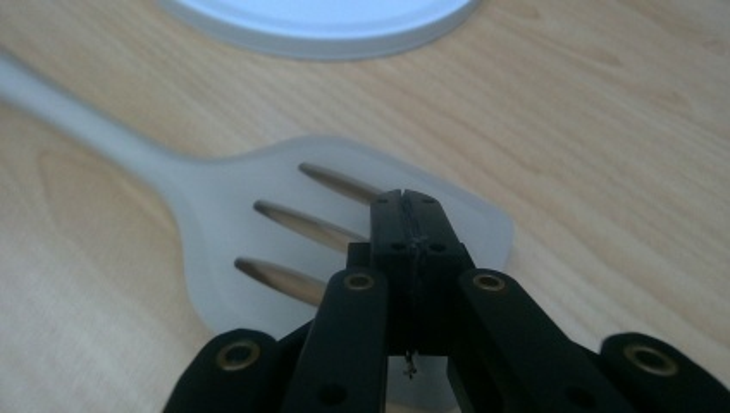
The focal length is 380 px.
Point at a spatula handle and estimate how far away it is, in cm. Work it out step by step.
Location: (28, 92)
Endpoints: (74, 136), (91, 108)
Span in the image = √((91 − 74)² + (136 − 108)²) = 33 px
Physical span ≈ 1.3 cm
Distance from the camera = focal length × physical span ÷ span in the image = 380 × 1.3 ÷ 33 = 15.0 cm
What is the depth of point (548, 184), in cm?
15.9
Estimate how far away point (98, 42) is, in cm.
16.3
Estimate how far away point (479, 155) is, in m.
0.161
